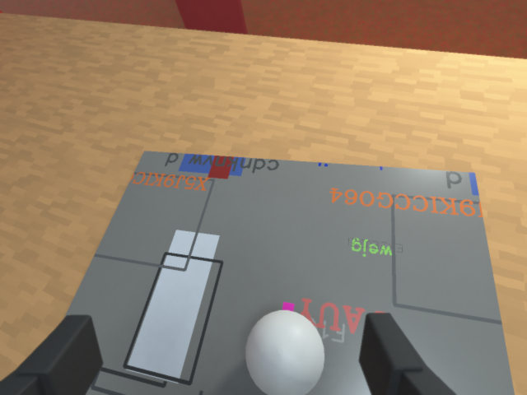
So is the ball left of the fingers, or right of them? right
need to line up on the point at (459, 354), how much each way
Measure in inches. 7.4 inches to the right / 4.8 inches down
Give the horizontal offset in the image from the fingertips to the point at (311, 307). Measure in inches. 2.5 inches to the right
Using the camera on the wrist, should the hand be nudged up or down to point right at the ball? down
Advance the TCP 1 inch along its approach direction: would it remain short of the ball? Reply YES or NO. YES
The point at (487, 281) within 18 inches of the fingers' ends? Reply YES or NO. YES
